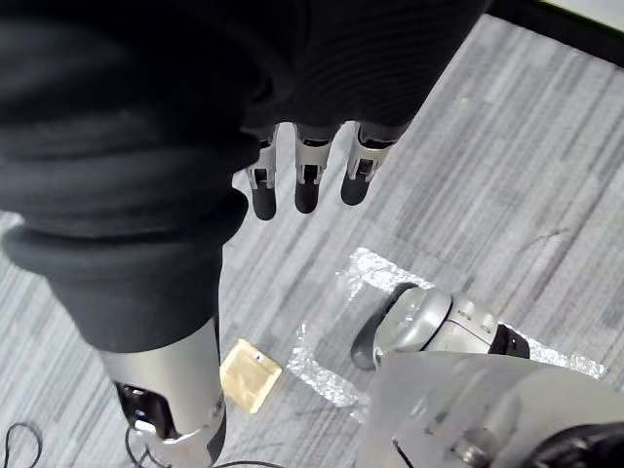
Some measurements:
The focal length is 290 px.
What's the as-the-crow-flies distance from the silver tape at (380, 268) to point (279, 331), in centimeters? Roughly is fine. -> Somewhere around 24 centimeters.
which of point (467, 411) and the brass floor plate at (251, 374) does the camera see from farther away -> the brass floor plate at (251, 374)
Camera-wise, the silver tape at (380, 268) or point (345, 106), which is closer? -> Point (345, 106) is the nearer one.
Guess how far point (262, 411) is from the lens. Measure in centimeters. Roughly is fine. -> I'd say 57 centimeters.
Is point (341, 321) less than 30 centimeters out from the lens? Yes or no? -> No
